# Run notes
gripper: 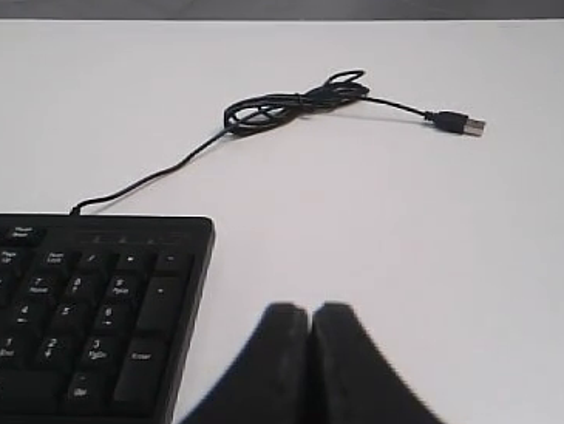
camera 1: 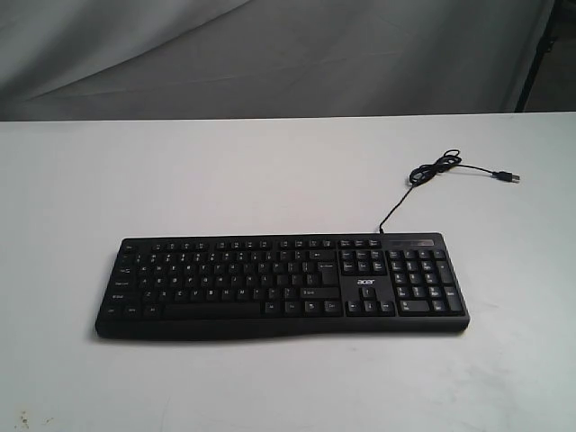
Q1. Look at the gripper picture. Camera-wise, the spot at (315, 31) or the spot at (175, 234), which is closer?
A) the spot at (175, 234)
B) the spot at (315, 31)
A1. A)

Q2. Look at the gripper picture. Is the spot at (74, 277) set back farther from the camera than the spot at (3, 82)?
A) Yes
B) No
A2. B)

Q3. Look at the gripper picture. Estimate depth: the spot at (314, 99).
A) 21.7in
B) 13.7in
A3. A)

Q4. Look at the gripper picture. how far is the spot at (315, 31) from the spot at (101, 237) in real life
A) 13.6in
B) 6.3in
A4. A)

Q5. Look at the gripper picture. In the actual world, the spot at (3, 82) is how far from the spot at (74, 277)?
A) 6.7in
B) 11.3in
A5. B)

